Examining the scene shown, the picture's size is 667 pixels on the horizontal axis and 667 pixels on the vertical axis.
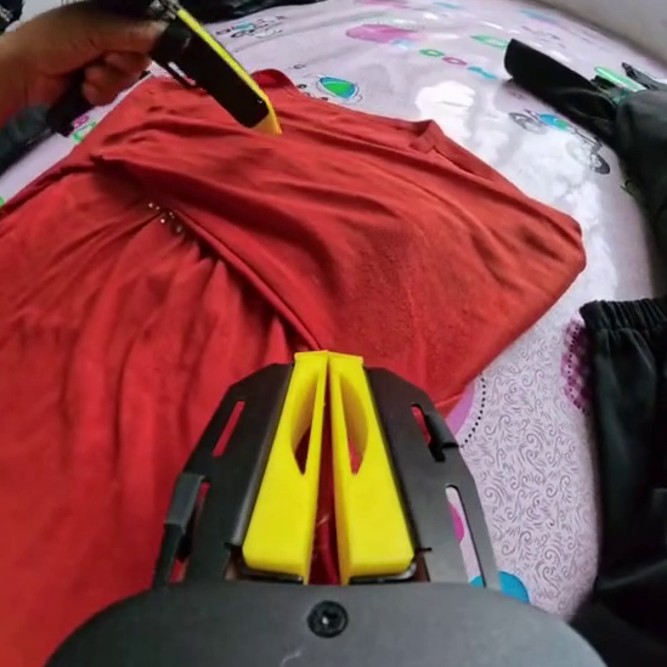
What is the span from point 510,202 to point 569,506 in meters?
0.227

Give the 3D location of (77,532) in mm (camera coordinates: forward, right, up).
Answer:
(161, -169, -129)

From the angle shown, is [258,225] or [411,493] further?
[258,225]

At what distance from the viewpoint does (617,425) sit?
17.6cm

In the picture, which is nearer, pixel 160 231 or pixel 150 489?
pixel 150 489

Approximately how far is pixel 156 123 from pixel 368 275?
361 mm

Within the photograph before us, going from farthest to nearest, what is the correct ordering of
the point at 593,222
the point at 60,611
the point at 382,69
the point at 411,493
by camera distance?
the point at 382,69 → the point at 593,222 → the point at 60,611 → the point at 411,493

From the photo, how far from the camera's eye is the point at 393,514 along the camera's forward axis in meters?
0.065

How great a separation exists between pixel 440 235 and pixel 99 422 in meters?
0.274

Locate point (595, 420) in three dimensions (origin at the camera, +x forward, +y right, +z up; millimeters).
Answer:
(186, 178, -56)

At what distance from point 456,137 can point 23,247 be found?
0.512 meters

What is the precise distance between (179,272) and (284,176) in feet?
0.414

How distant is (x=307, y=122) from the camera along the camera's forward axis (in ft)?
1.147

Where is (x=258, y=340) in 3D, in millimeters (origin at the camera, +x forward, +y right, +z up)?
(219, -49, -4)

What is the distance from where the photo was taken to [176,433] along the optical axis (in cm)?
19.5

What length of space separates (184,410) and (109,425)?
0.058 meters

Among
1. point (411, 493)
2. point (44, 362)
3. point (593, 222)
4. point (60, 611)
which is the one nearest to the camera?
point (411, 493)

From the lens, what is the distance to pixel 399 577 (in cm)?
5.6

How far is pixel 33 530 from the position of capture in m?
0.158

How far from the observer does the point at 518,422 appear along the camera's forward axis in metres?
0.192

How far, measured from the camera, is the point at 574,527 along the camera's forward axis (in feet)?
0.516

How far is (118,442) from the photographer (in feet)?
0.618

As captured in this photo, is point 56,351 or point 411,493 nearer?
point 411,493
